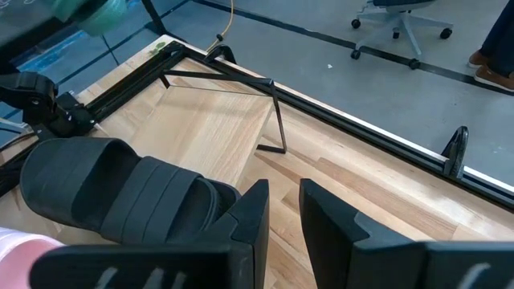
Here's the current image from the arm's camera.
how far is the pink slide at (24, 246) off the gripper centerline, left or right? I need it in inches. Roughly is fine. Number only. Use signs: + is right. -9
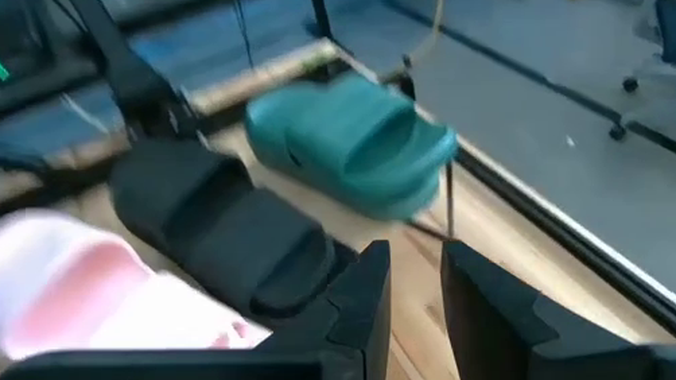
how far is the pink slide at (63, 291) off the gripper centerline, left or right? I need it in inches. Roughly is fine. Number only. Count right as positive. -9
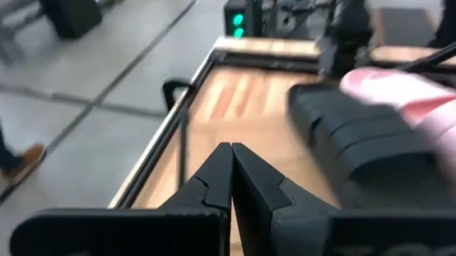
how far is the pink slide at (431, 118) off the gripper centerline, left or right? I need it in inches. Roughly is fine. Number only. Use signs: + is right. 9
